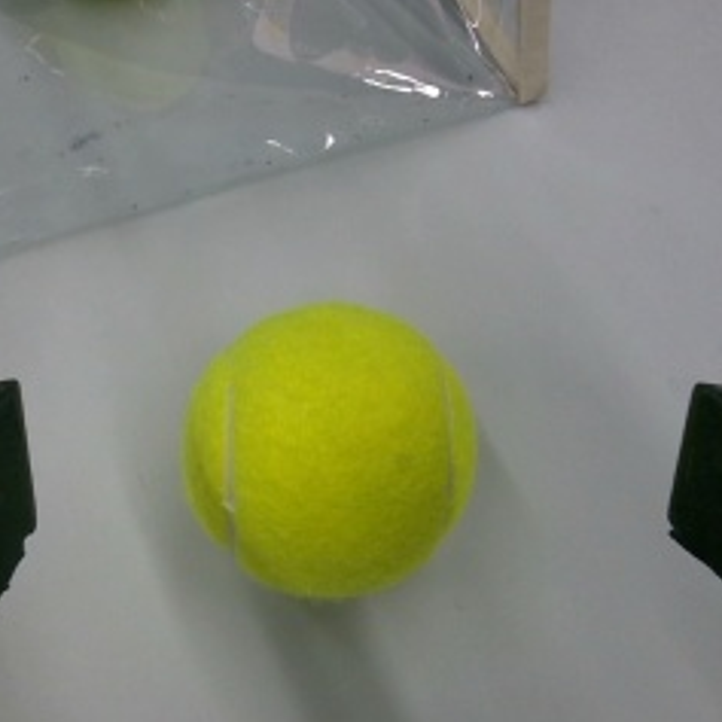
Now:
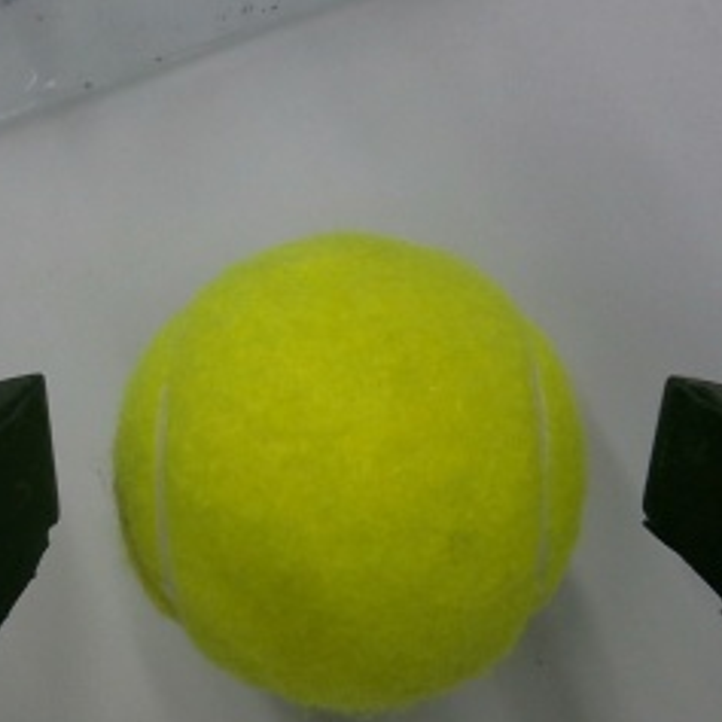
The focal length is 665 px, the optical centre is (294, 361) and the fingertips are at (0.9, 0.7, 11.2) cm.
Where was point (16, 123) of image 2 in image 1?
[79, 231]
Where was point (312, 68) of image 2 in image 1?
[299, 202]
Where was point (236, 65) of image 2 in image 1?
[244, 198]
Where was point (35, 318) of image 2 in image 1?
[95, 365]
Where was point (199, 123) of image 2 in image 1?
[217, 236]
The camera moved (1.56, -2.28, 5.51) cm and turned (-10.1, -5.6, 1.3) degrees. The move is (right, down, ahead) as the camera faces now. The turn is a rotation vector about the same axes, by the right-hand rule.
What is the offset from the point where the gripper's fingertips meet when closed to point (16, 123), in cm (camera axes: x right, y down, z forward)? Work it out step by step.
In image 1: (79, 231)
Lens distortion: small
Without the rotation = (79, 231) rotated by (10.1, 5.6, -1.3) degrees = (136, 113)
Disparity in x = 136 - 16 = 120 px
Pixels from centre = 136 - 294 = -158 px
Depth = (focal length * move right - pixels from centre * move ahead) / disparity = (665 * 1.56 - (-158) * 5.51) / 120 = (1037.4 - (-870.58)) / 120 = 1907.98 / 120 = 15.9 cm
Right of the camera = (x - centre x) * depth / focal length = (16 - 294) * 15.9 / 665 = -6.6 cm
Down from the camera = (y - centre y) * depth / focal length = (123 - 361) * 15.9 / 665 = -5.7 cm
Offset = (right, down, depth) - fingertips = (-6.6, -5.7, 15.9) - (0.9, 0.7, 11.2) = (-7.5, -6.4, 4.7) cm
Between the fingers? no
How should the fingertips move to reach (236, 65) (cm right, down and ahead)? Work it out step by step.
In image 1: (244, 198)
Lens distortion: small
Without the rotation = (244, 198) rotated by (10.1, 5.6, -1.3) degrees = (303, 68)
Disparity in x = 303 - 236 = 67 px
Pixels from centre = 303 - 294 = 9 px
Depth = (focal length * move right - pixels from centre * move ahead) / disparity = (665 * 1.56 - 9 * 5.51) / 67 = (1037.4 - 49.59) / 67 = 987.81 / 67 = 14.7 cm
Right of the camera = (x - centre x) * depth / focal length = (236 - 294) * 14.7 / 665 = -1.3 cm
Down from the camera = (y - centre y) * depth / focal length = (65 - 361) * 14.7 / 665 = -6.5 cm
Offset = (right, down, depth) - fingertips = (-1.3, -6.5, 14.7) - (0.9, 0.7, 11.2) = (-2.2, -7.2, 3.5) cm
Between the fingers? no
